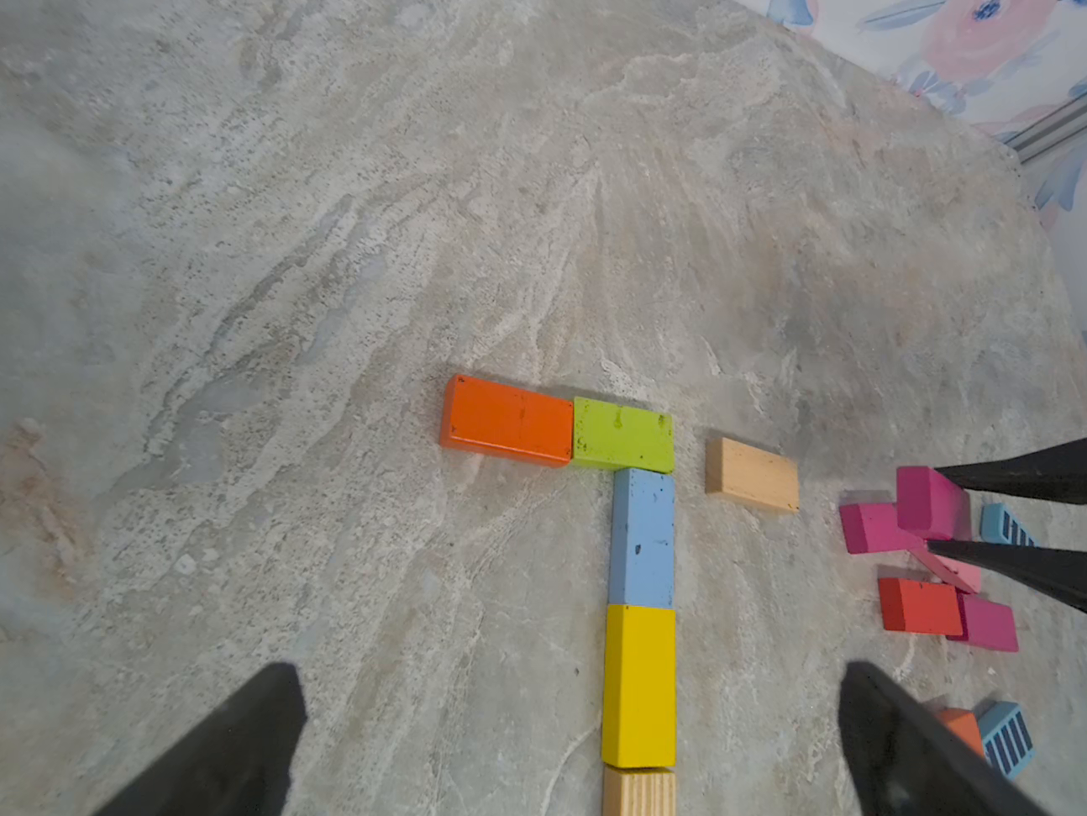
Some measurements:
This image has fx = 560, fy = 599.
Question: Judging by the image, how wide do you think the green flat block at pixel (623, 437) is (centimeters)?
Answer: 3 cm or so.

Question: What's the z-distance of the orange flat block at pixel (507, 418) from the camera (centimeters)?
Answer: Estimated at 26 cm.

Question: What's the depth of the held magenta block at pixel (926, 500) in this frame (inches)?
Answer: Estimated at 11 in.

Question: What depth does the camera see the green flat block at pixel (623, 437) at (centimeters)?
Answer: I'd estimate 28 cm.

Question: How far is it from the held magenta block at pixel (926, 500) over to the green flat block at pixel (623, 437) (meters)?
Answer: roughly 0.15 m

